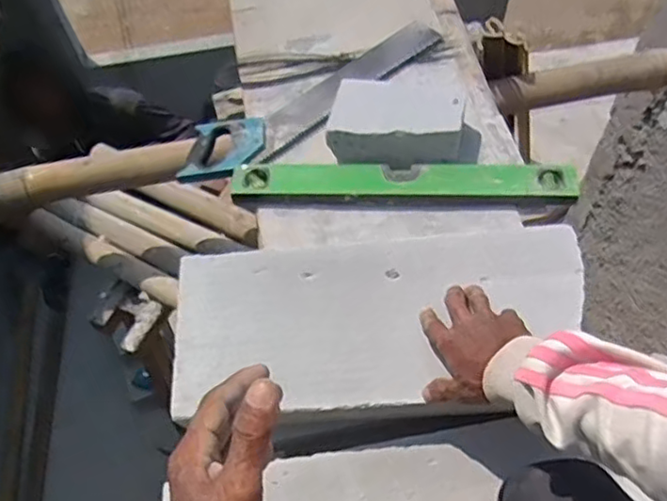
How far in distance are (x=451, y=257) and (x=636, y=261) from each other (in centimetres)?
130.2

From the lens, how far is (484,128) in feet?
3.347

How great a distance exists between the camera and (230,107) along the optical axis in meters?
1.227

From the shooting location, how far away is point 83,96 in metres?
1.663

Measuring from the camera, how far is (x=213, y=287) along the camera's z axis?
0.754m

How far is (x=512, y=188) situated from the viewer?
3.010 ft

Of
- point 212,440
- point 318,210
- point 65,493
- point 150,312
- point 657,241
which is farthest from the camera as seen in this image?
point 65,493

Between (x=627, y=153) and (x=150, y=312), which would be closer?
(x=150, y=312)

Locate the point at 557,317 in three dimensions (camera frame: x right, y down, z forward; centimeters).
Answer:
(24.7, 7.4, 69.6)

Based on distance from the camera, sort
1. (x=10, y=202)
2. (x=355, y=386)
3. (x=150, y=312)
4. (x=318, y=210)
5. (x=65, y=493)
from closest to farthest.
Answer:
(x=355, y=386) < (x=318, y=210) < (x=10, y=202) < (x=150, y=312) < (x=65, y=493)

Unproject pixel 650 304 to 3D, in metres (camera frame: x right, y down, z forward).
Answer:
(0.905, 0.154, 1.801)

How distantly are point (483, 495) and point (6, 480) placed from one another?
240.0 centimetres

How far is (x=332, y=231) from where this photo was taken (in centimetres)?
94.4

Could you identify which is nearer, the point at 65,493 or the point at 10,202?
the point at 10,202

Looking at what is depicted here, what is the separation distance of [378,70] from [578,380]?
738 mm

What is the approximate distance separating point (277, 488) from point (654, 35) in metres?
1.290

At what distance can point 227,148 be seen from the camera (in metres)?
1.018

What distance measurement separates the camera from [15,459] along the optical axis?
253.2 cm

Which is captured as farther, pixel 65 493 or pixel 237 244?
pixel 65 493

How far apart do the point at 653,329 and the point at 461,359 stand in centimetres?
147.2

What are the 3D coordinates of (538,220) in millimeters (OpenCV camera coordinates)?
(299, -43, 920)

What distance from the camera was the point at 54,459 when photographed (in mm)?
2560

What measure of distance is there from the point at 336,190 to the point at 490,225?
9.18 inches
